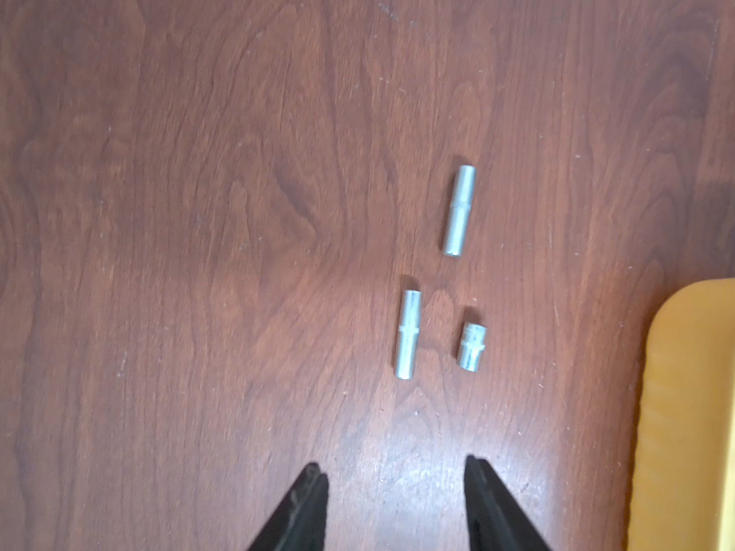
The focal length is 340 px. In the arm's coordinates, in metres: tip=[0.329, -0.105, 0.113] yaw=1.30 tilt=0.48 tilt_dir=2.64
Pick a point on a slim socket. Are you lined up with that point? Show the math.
Slim socket: pixel (461, 202)
Where the gripper would land: (381, 366)
Offset right in the picture ≈ 0.045 m
Offset up in the picture ≈ 0.088 m
Picture right, in the arm's axes = (cos(yaw), sin(yaw)) = (cos(1.30), sin(1.30)) = (0.267, 0.964)
Picture up, in the arm's axes = (-sin(yaw), cos(yaw)) = (-0.964, 0.267)
Move = offset right · picture right + offset up · picture up = 0.045 · (0.267, 0.964) + 0.088 · (-0.964, 0.267) = (-0.073, 0.067) m
Goal = tip + move = (0.329, -0.105) + (-0.073, 0.067) = (0.256, -0.038) m
Length of the move = √((-0.073)² + 0.067²) = 0.099 m
Lined up (within 0.02 m)? 0.099 ≥ 0.02, so no
